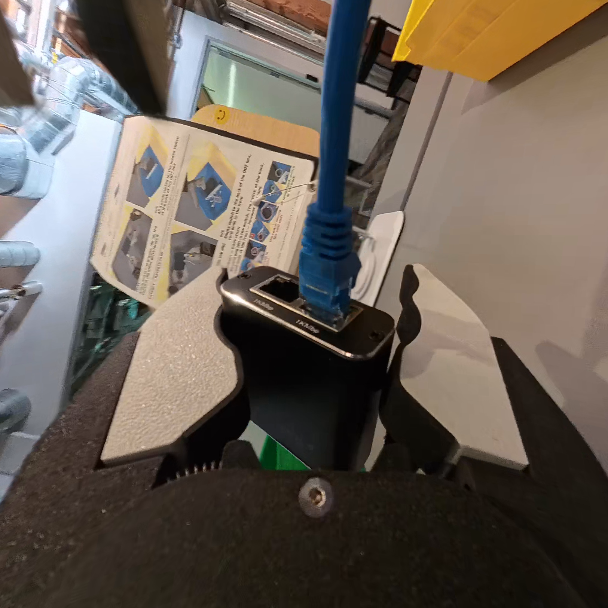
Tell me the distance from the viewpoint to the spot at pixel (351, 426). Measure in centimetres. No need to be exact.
9 cm.
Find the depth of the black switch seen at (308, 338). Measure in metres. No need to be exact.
I'd say 0.08 m.
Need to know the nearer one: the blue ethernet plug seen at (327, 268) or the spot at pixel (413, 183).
The blue ethernet plug seen at (327, 268), by the look of it.
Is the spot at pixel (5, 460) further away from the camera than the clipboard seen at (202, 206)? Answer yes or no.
Yes
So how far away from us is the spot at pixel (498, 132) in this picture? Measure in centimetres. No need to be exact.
25 cm.
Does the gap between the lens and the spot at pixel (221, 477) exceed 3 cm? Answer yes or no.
Yes
